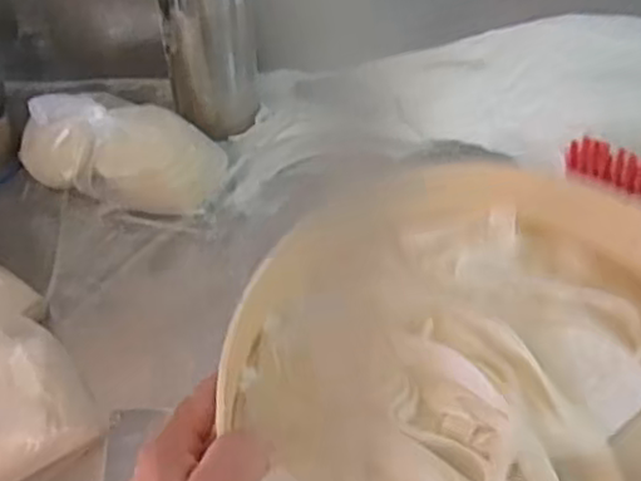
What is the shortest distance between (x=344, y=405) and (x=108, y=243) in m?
0.376

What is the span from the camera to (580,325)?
443mm

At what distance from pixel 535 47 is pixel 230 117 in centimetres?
32.6

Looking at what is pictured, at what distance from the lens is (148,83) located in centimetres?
88.3

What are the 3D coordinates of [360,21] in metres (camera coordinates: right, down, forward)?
(0.043, -0.237, 0.845)

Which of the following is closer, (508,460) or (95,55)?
(508,460)

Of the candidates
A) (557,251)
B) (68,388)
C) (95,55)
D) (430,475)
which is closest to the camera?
(430,475)

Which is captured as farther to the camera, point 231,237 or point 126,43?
point 126,43

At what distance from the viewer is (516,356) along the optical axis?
427 mm

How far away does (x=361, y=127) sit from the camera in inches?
33.32

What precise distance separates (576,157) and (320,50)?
29.6cm

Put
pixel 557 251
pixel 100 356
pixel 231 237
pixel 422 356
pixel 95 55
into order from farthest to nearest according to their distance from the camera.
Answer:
pixel 95 55, pixel 231 237, pixel 100 356, pixel 557 251, pixel 422 356

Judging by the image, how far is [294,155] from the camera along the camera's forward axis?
816 mm

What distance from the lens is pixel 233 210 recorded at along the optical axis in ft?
2.459

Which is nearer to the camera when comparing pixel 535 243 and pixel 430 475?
pixel 430 475

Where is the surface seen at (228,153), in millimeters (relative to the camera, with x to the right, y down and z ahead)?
(-94, -88, 794)

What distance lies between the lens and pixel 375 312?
46.7 cm

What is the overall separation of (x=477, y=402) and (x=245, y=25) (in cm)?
46.7

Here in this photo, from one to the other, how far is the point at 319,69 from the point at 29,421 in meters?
0.518

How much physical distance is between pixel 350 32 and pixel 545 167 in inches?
9.92

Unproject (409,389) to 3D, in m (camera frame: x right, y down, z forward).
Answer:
(0.047, 0.080, 0.431)

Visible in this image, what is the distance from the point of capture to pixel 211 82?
2.535 feet

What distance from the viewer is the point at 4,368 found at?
53.4 centimetres
